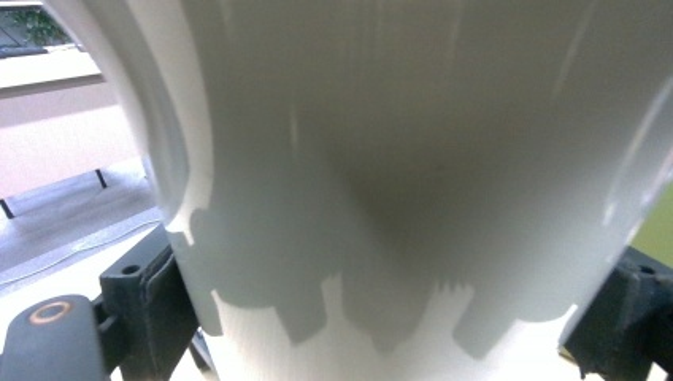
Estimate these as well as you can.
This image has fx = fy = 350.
Distance of the spot at (134, 329) from the lens?
=> I'd estimate 6.4 centimeters.
How far is it from the spot at (18, 88) over to the spot at (134, 329)?
=> It's about 158.0 centimeters.
From the spot at (57, 129), how far is the spot at (42, 111)?
=> I'd say 7.5 centimeters.
Order the spot at (121, 313) and the spot at (57, 129) by distance to the camera: which is closest?
=> The spot at (121, 313) is the nearer one.
Measure the straight-line distance from the spot at (121, 313) to the spot at (3, 118).
=> Approximately 158.9 centimeters.
In this photo, does the spot at (18, 88) lie less than 70 centimeters from the point the shot was taken from? Yes or no?
=> No.
Estimate depth: the spot at (3, 118).
=> Depth: 117.5 centimeters.
Give me the depth of the spot at (67, 137).
=> Roughly 131.1 centimeters from the viewpoint.
